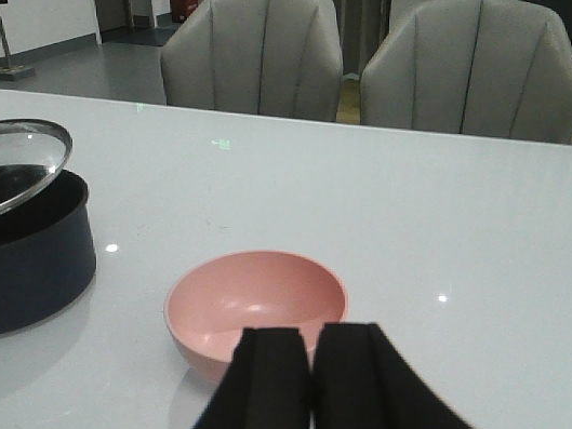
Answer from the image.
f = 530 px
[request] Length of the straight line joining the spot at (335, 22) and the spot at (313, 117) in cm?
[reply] 23 cm.
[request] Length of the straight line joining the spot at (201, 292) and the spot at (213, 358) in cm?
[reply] 9 cm.
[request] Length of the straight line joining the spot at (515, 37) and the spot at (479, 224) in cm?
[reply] 71 cm.
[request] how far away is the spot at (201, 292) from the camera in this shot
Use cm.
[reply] 43 cm.
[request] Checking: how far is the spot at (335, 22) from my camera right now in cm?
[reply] 126 cm.
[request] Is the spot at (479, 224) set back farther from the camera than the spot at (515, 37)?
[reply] No.
